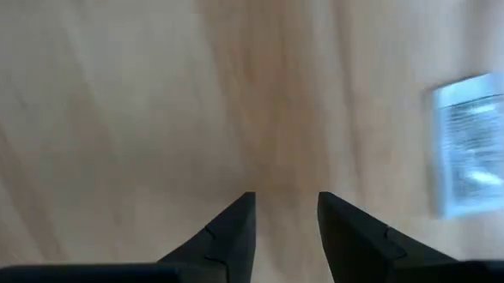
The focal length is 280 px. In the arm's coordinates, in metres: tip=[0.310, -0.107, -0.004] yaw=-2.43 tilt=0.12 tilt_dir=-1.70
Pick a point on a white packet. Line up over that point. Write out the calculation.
White packet: pixel (472, 154)
Where the gripper would land: (287, 192)
Gap right in the image ≈ 0.083 m
Gap up in the image ≈ 0.013 m
Image right, in the arm's axes = (cos(yaw), sin(yaw)) = (cos(-2.43), sin(-2.43)) = (-0.757, -0.653)
Image up, in the arm's axes = (-sin(yaw), cos(yaw)) = (0.653, -0.757)
Move = gap right · image right + gap up · image up = 0.083 · (-0.757, -0.653) + 0.013 · (0.653, -0.757) = (-0.054, -0.064) m
New position = tip + move = (0.310, -0.107) + (-0.054, -0.064) = (0.256, -0.171) m
Distance to move = √((-0.054)² + (-0.064)²) = 0.084 m
Lined up before moving (within 0.02 m)? 0.084 ≥ 0.02, so no
